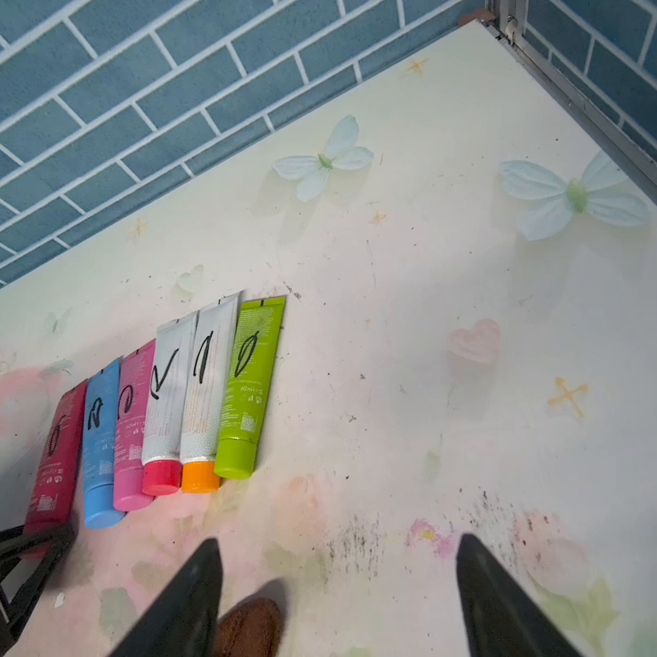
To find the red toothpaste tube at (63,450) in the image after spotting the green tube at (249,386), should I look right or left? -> left
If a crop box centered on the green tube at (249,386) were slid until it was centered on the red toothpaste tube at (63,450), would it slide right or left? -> left
